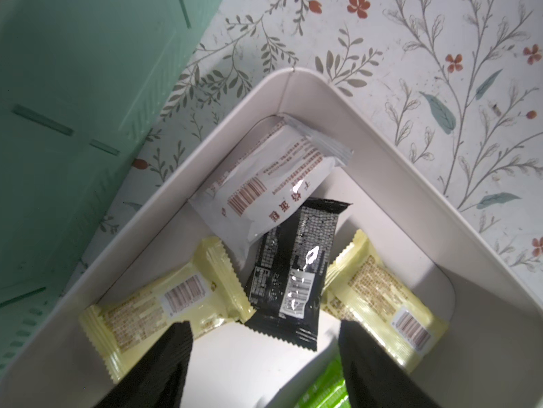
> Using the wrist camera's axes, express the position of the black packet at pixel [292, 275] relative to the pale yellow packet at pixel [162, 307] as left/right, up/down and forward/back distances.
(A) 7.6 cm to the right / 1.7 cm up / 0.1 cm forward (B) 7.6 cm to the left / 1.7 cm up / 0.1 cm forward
A
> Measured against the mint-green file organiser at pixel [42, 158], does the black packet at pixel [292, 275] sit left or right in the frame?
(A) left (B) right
B
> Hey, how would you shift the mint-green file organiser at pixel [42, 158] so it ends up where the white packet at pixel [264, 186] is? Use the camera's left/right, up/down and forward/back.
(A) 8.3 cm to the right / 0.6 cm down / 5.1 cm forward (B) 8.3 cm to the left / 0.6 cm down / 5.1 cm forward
A
